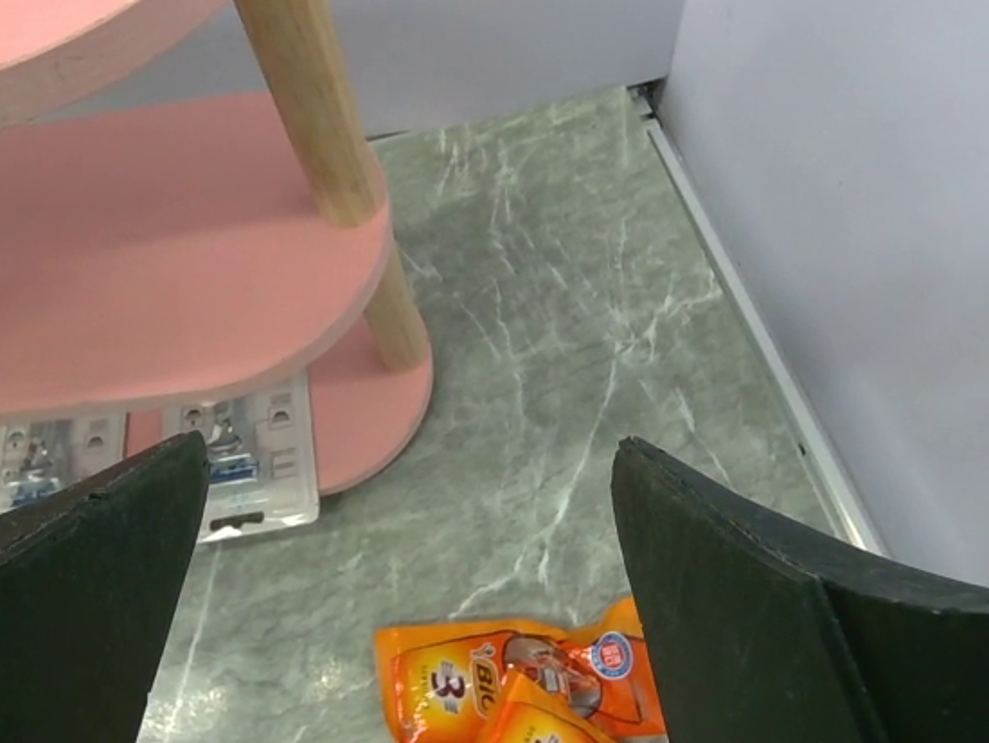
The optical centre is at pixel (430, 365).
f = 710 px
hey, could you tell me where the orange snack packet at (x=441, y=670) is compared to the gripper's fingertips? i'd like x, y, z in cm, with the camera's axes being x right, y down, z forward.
(1.3, 15.8, 25.9)

